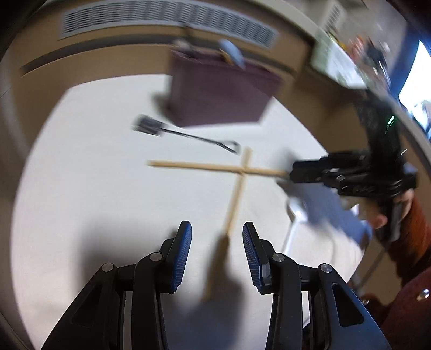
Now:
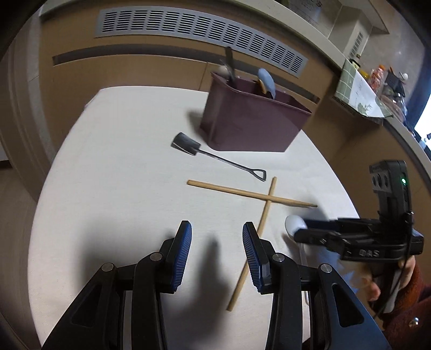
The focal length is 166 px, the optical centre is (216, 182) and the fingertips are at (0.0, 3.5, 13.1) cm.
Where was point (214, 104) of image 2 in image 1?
[177, 82]
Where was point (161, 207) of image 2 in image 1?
[127, 194]
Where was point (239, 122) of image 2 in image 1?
[204, 95]
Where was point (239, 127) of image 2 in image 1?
[205, 101]
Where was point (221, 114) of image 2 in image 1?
[184, 89]
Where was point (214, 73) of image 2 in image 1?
[174, 50]
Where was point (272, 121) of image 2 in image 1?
[241, 92]
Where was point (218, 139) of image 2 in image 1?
[182, 115]
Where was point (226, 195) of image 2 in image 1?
[195, 172]
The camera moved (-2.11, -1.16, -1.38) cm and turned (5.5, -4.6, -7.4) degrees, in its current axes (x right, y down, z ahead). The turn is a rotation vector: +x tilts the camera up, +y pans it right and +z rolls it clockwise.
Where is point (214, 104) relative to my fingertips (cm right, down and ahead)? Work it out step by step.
In image 1: (177, 82)
Lens distortion: too large to triangulate
Estimated depth ≈ 23.0 cm
Right of the camera ≈ -0.3 cm
Down from the camera ≈ -11.7 cm
Offset = (right, down, depth) - fingertips = (-0.3, -11.7, 23.0) - (0.0, 3.5, 13.1) = (-0.3, -15.2, 9.9) cm
If I closed now, would that point be between the fingertips? no
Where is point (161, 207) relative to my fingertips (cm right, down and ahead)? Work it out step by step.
In image 1: (127, 194)
Lens distortion: too large to triangulate
Estimated depth ≈ 17.1 cm
Right of the camera ≈ -5.9 cm
Down from the camera ≈ 2.8 cm
Offset = (right, down, depth) - fingertips = (-5.9, 2.8, 17.1) - (0.0, 3.5, 13.1) = (-5.9, -0.7, 4.0) cm
If I closed now, would that point be between the fingertips? no
